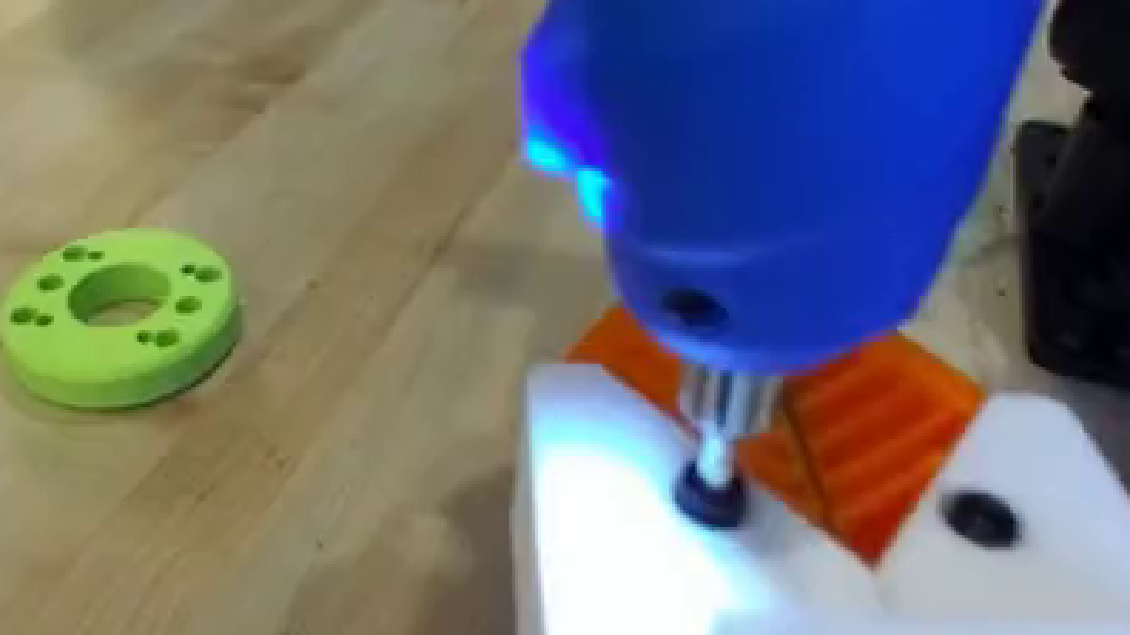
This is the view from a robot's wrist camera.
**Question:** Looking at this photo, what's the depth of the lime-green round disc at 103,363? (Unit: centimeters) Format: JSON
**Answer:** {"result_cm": 37.3}

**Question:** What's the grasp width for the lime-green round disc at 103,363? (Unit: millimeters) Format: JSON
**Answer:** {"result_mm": 85}

